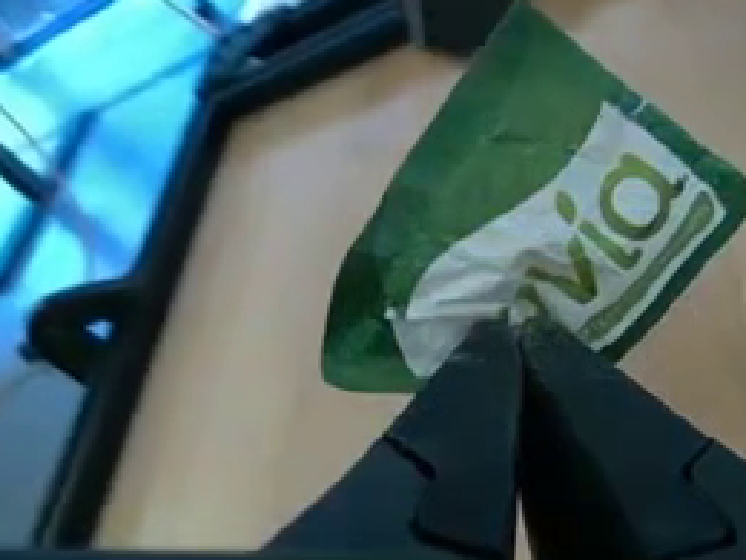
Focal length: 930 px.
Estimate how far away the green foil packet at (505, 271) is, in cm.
11.4
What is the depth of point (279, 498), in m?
0.36
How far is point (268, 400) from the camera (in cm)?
40.1
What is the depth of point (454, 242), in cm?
11.1
